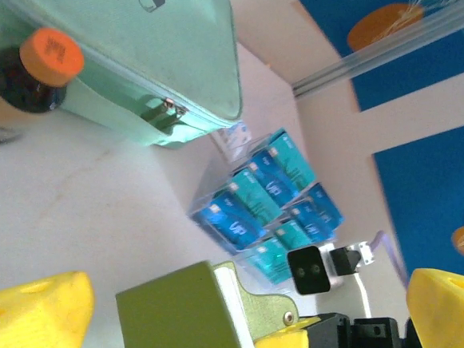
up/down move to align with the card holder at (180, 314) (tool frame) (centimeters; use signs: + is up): -6
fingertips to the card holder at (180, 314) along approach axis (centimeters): 4
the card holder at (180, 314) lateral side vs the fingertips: left
